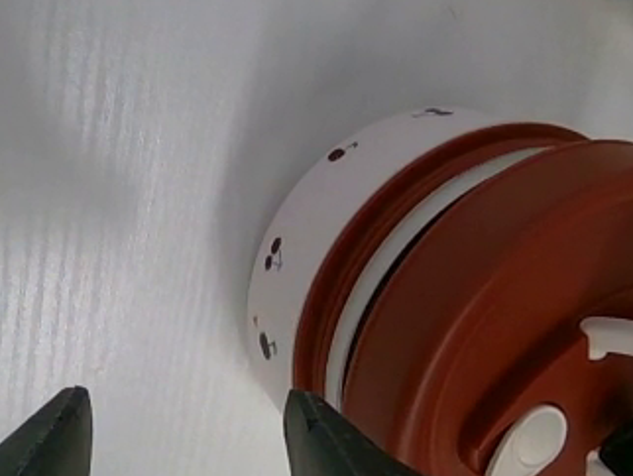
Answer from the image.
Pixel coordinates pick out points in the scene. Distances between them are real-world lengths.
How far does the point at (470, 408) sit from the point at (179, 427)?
99 millimeters

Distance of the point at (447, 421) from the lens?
171 millimeters

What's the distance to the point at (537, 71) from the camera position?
254 millimeters

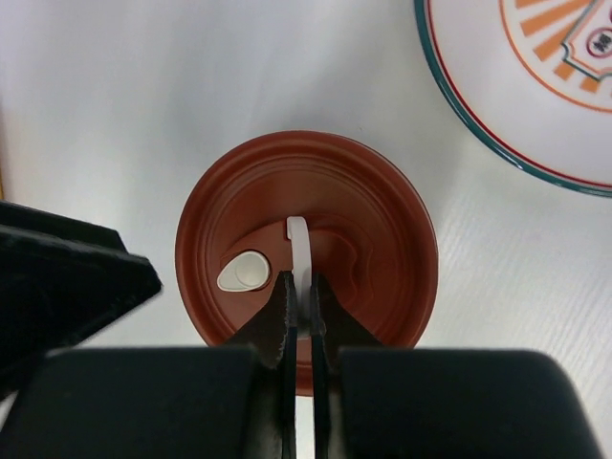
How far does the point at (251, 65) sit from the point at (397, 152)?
97 millimeters

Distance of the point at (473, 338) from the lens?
205 millimeters

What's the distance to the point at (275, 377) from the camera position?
43 millimeters

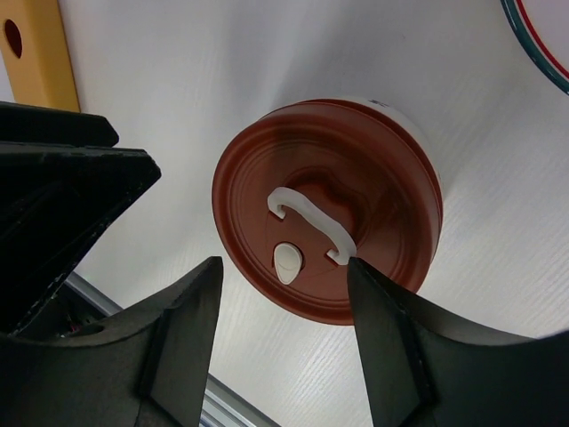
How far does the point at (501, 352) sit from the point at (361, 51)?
182 millimeters

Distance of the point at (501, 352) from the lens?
45 millimeters

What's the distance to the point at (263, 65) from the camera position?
216 millimeters

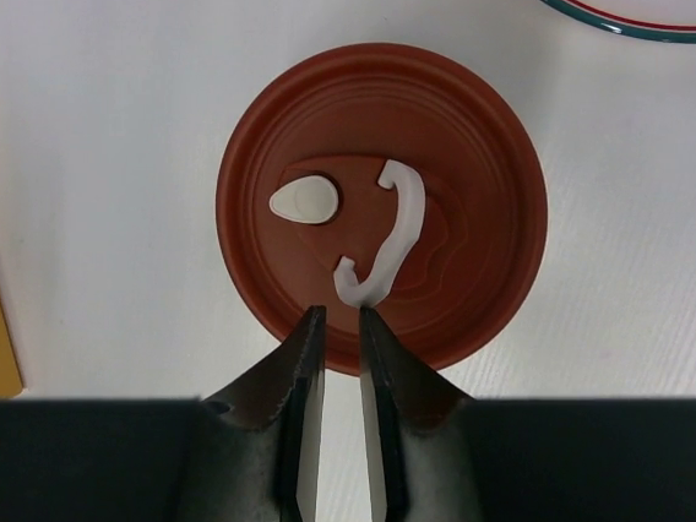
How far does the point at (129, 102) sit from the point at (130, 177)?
38 millimeters

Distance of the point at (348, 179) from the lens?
155 millimeters

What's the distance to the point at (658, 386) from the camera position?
206 millimeters

